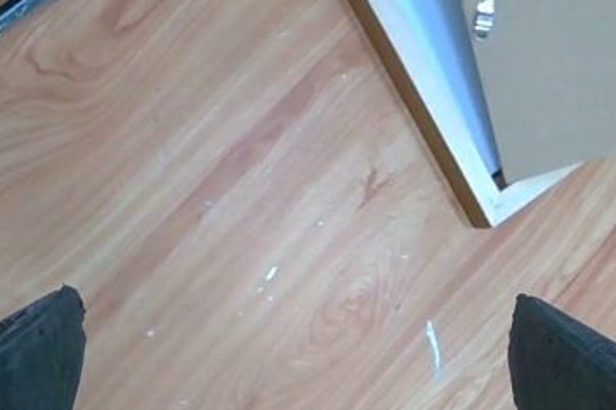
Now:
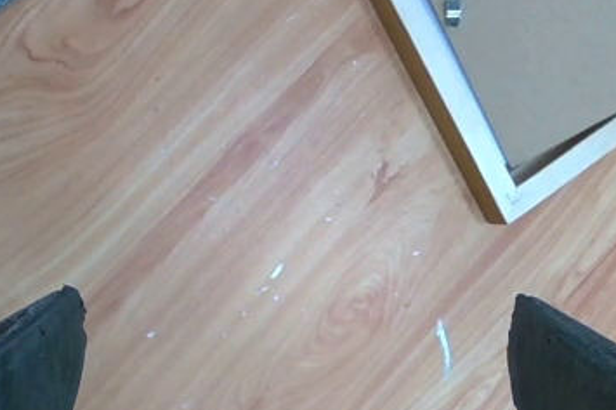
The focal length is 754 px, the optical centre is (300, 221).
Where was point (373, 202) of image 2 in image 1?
[363, 207]
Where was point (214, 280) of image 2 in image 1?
[211, 281]
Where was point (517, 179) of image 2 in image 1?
[501, 185]
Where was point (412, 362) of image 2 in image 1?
[403, 361]
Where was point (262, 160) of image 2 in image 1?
[257, 167]
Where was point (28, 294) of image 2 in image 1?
[33, 294]
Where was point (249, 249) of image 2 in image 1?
[244, 251]
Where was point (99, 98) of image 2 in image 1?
[102, 108]
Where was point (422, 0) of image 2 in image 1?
[406, 17]
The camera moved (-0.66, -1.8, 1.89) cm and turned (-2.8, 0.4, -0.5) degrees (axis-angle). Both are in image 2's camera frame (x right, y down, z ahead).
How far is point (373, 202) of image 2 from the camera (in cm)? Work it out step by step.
Match in image 1: (363, 207)
Lens distortion: small
Corrected for the turn = (363, 207) rotated by (2.8, -0.4, 0.5) degrees = (358, 171)
Disparity in y = 171 − 202 = -31 px
Pixels from centre = 171 − 221 = -50 px
Depth = (focal length × move down − pixels from centre × move ahead) / disparity = (754 × (-1.8) − (-50) × 1.89) / (-31) = (-1357.2 − (-94.5)) / (-31) = -1262.7 / (-31) = 40.7 cm
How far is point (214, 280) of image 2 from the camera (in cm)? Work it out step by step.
Match in image 1: (211, 281)
Lens distortion: small
Corrected for the turn = (211, 281) rotated by (2.8, -0.4, 0.5) degrees = (206, 243)
Disparity in y = 243 − 280 = -37 px
Pixels from centre = 243 − 221 = 22 px
Depth = (focal length × move down − pixels from centre × move ahead) / disparity = (754 × (-1.8) − 22 × 1.89) / (-37) = (-1357.2 − 41.58) / (-37) = -1398.78 / (-37) = 37.8 cm
